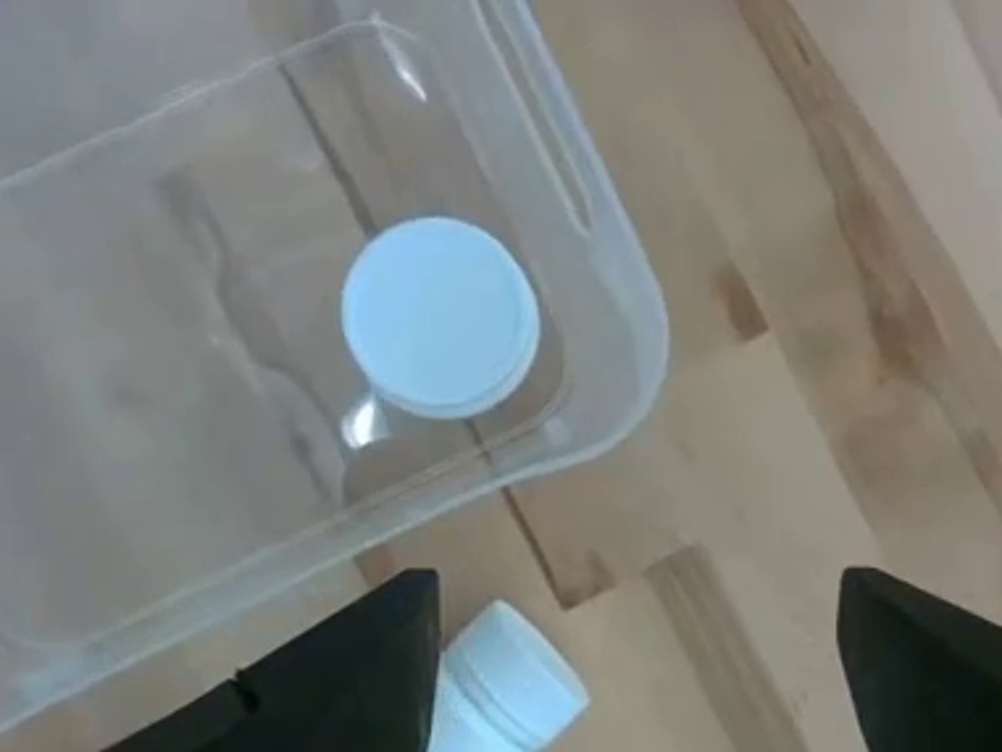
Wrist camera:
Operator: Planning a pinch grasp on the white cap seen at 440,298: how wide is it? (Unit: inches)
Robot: Best guess: 1.4 inches.
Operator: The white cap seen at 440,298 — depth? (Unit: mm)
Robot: That's 161 millimeters.
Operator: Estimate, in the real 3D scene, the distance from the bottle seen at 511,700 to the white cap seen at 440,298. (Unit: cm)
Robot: Best guess: 9.7 centimeters.
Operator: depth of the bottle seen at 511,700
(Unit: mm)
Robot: It's 203 millimeters away.
